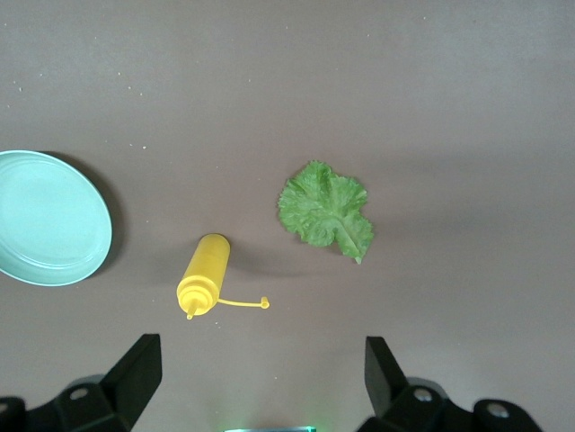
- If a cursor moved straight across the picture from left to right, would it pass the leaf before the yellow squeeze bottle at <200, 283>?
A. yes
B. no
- B
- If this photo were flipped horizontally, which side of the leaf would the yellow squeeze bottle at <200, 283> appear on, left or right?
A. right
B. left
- A
